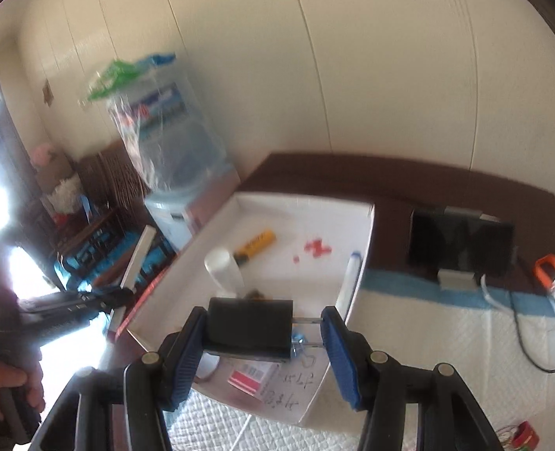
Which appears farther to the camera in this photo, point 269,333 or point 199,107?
point 199,107

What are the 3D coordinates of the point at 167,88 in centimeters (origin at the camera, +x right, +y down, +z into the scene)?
(-27.8, -36.5, 50.8)

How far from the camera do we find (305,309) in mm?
273

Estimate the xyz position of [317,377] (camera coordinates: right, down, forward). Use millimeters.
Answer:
(43, 152, 206)

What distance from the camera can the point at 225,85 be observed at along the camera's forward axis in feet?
2.003

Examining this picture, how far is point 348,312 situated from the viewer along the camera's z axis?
0.219 meters

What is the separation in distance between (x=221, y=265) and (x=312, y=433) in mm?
213

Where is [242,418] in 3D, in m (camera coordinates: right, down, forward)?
(-0.034, 0.194, 0.184)

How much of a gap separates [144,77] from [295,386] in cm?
68.7

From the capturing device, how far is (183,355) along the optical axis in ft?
0.238

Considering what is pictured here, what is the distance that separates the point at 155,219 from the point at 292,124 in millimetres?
554

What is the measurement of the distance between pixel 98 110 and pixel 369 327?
148.0 centimetres

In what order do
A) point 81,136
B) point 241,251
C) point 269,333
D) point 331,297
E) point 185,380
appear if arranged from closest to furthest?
point 185,380
point 269,333
point 331,297
point 241,251
point 81,136

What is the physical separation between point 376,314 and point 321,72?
1.736 feet

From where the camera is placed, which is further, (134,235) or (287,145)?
(134,235)

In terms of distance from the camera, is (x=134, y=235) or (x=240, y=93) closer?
(x=240, y=93)

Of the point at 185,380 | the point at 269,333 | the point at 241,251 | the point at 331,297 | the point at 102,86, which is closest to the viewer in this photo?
the point at 185,380

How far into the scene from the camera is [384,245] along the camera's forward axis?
12.67 inches

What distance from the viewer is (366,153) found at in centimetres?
58.0

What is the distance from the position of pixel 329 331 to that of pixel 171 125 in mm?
631

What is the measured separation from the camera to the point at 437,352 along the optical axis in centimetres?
18.8

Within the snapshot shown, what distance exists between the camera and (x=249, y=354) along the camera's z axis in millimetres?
93

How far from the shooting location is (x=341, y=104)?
525 millimetres
